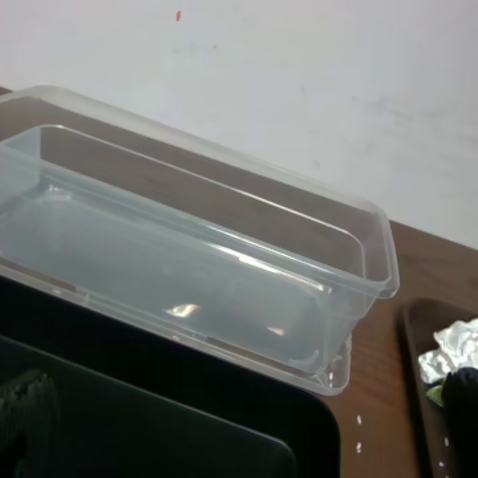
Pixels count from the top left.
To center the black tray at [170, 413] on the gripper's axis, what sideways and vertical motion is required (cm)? Left 4.8 cm and down 14.4 cm
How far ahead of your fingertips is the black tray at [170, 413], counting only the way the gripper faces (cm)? 12.3 cm
